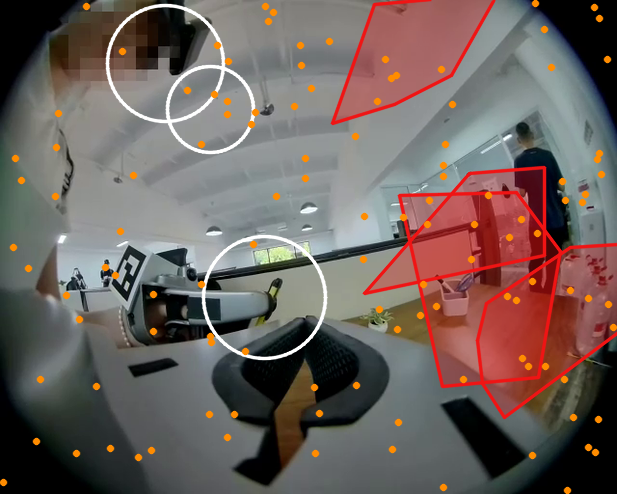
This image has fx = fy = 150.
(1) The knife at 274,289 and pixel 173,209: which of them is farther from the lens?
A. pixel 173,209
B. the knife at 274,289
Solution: A
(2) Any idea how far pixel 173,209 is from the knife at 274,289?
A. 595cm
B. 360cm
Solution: A
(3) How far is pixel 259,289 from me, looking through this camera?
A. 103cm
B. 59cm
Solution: B
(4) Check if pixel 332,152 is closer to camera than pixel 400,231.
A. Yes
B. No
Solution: B
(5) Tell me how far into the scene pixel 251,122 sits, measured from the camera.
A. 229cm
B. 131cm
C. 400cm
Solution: A
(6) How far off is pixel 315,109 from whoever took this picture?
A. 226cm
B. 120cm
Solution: A
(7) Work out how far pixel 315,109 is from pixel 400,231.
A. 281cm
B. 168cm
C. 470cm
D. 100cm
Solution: A
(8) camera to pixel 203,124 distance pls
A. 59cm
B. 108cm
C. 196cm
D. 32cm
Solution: C
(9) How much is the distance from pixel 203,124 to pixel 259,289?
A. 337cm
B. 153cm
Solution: A
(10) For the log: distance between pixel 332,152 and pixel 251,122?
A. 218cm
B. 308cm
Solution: A
